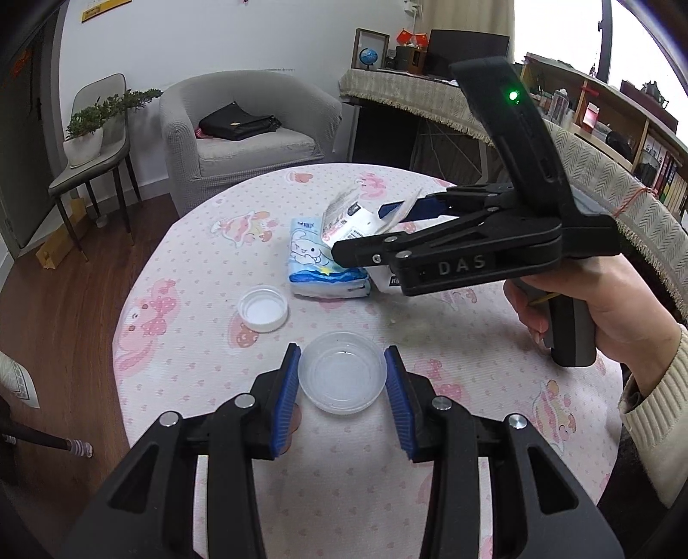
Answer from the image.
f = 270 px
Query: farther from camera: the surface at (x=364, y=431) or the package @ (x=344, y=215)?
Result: The package @ (x=344, y=215) is farther.
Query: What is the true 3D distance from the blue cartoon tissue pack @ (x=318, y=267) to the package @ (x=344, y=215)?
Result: About 5.2 cm, straight-line.
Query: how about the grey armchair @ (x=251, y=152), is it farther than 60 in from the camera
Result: no
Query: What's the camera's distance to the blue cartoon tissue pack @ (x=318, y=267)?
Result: Depth: 17.7 cm.
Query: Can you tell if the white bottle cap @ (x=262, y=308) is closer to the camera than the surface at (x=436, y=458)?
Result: no
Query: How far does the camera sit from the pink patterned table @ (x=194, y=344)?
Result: About 13.8 cm from the camera.
